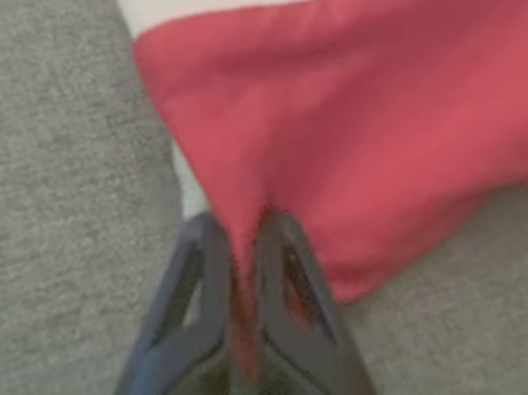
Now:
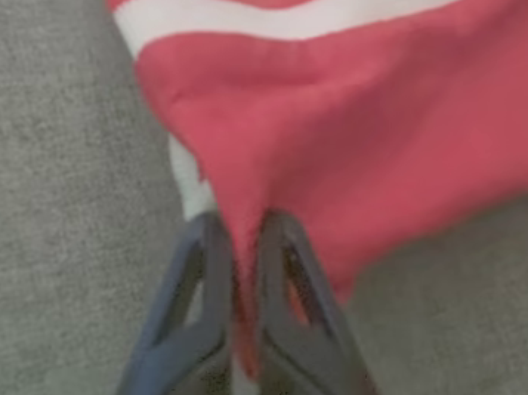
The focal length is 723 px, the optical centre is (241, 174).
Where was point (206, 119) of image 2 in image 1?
moved
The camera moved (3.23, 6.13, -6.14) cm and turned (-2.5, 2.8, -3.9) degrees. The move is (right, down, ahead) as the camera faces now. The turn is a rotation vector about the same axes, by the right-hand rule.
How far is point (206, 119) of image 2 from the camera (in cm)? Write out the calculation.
Match in image 1: it moved, so can't triangulate
Estimated depth ≈ 11.4 cm
